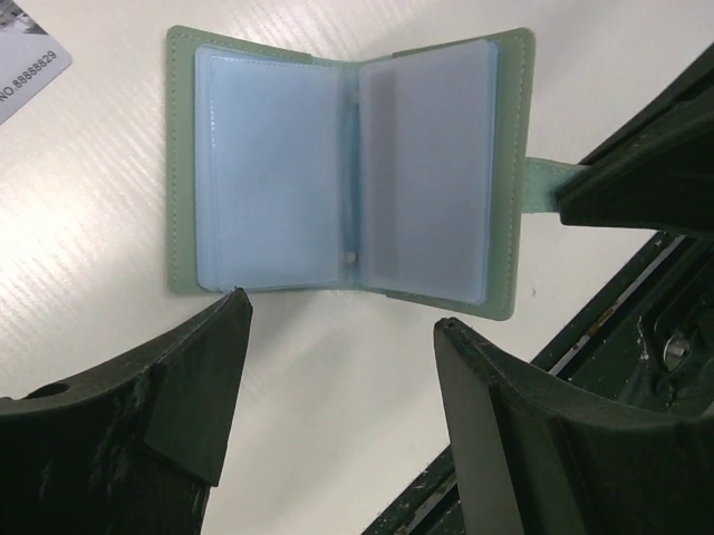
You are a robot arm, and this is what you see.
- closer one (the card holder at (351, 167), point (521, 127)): point (521, 127)
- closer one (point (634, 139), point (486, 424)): point (486, 424)
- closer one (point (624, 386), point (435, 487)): point (435, 487)
